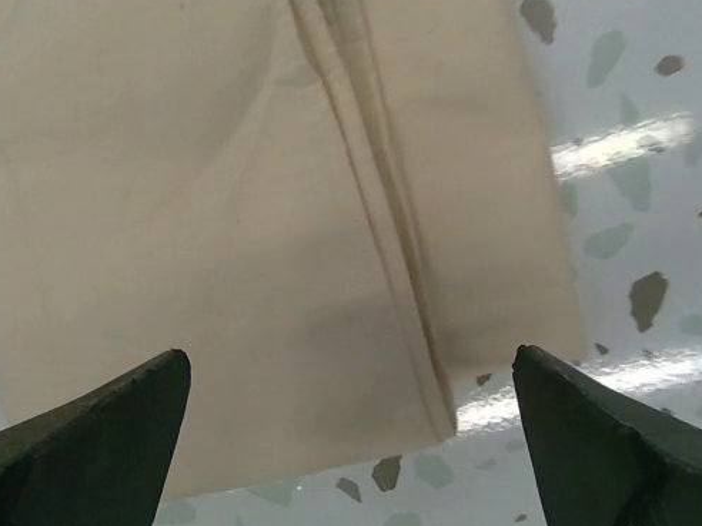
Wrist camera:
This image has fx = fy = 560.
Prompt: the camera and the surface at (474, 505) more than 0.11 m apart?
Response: Yes

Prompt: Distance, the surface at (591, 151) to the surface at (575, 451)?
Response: About 0.153 m

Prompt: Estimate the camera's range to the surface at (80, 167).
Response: About 0.222 m

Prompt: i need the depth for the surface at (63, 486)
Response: About 0.090 m

